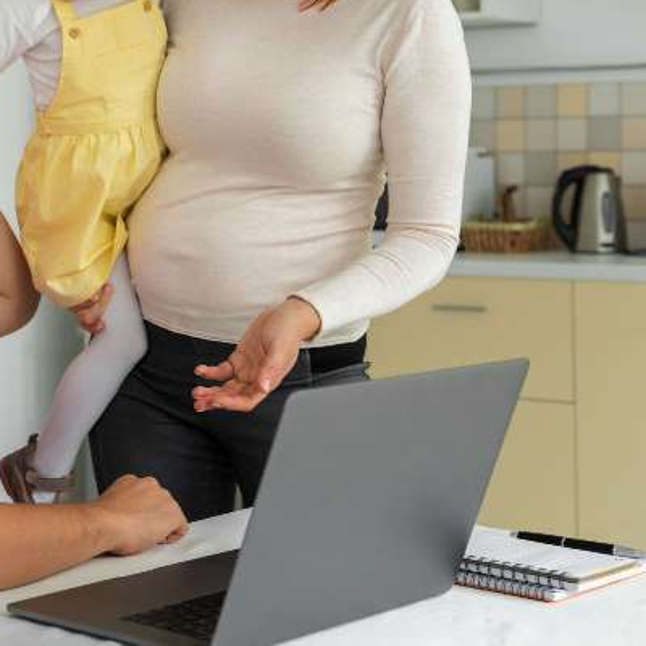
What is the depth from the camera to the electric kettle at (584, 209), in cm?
393.4
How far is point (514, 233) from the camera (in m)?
4.00
